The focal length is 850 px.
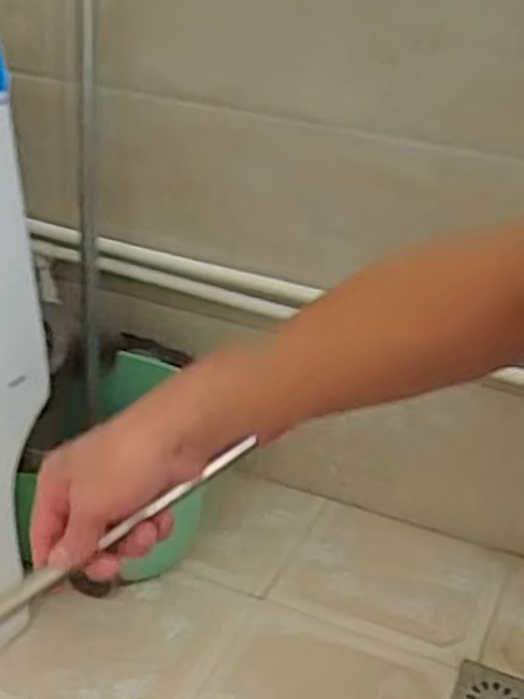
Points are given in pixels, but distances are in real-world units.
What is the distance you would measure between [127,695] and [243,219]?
613 mm

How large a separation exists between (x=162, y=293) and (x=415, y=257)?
0.83 metres

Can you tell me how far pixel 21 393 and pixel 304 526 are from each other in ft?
1.71

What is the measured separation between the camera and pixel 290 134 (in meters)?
1.06

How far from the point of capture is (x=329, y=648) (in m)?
1.08

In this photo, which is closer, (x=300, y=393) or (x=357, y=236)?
(x=300, y=393)

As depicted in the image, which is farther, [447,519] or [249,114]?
[447,519]

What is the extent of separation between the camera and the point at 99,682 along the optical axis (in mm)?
1027

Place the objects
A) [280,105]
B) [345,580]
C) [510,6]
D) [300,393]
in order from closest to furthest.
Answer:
[300,393] → [510,6] → [280,105] → [345,580]

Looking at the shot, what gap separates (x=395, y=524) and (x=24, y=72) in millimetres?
832

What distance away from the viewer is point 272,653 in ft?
3.52

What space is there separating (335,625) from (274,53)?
71.4 cm

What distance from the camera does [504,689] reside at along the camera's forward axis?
1.02 m

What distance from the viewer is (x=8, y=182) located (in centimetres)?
84.1

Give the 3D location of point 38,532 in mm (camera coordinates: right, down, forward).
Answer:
(-147, 121, 562)

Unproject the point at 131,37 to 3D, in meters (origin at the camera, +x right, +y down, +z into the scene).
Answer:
(-0.159, -0.381, 1.129)

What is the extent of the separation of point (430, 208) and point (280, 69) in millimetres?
238

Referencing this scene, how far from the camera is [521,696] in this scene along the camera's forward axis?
101.1cm

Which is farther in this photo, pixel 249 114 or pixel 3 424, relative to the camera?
pixel 249 114

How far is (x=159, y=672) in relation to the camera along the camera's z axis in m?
1.04

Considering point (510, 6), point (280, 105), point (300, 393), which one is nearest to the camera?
point (300, 393)

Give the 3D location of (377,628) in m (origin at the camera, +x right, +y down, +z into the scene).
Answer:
(0.157, 0.378, 1.112)

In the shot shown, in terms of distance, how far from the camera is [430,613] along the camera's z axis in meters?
1.12
